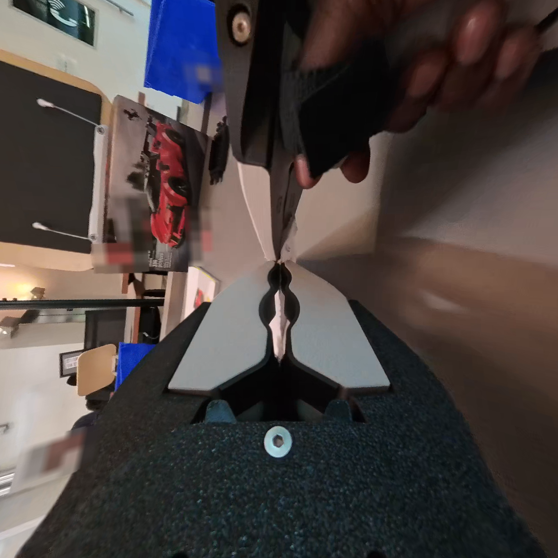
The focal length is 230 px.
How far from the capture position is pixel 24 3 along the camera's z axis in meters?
2.85

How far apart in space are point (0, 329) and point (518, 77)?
5.70 metres

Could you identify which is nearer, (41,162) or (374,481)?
(374,481)

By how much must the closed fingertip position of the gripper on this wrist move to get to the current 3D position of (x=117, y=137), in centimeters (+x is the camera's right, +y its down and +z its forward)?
(-24.6, -20.8, 21.3)

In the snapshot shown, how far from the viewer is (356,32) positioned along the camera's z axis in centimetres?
6.4

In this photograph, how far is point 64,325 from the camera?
4470mm

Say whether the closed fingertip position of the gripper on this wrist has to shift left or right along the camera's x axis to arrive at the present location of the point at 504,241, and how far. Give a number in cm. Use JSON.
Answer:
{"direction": "right", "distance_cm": 9.3}

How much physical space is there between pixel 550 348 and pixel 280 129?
0.414 feet

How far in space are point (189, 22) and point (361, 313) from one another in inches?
15.42

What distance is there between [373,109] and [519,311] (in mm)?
94

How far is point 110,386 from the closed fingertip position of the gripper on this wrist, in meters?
3.26

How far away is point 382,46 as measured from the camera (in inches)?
2.74

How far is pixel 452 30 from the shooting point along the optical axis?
66 mm

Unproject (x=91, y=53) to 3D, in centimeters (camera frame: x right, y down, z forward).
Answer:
(-261.2, -313.9, 326.5)

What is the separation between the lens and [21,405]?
378.9 centimetres

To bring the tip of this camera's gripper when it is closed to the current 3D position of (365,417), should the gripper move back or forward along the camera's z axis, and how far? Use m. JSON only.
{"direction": "back", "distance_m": 0.087}

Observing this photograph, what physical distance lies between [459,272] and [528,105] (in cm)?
6.9

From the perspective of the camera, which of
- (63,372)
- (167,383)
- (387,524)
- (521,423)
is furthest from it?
(63,372)

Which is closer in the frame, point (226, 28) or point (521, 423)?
point (226, 28)

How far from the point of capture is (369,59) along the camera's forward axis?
67mm

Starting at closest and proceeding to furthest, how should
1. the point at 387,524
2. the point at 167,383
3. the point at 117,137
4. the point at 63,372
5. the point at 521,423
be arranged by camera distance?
1. the point at 387,524
2. the point at 167,383
3. the point at 521,423
4. the point at 117,137
5. the point at 63,372

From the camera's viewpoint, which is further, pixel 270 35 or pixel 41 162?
pixel 41 162

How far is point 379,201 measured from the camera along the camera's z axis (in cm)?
14.2

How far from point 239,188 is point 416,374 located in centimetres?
29.5

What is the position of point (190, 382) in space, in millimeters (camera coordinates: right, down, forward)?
(-25, 29, 66)

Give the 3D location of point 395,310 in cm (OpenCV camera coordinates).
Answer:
(6.5, 1.8, 13.0)

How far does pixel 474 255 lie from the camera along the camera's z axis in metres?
0.10
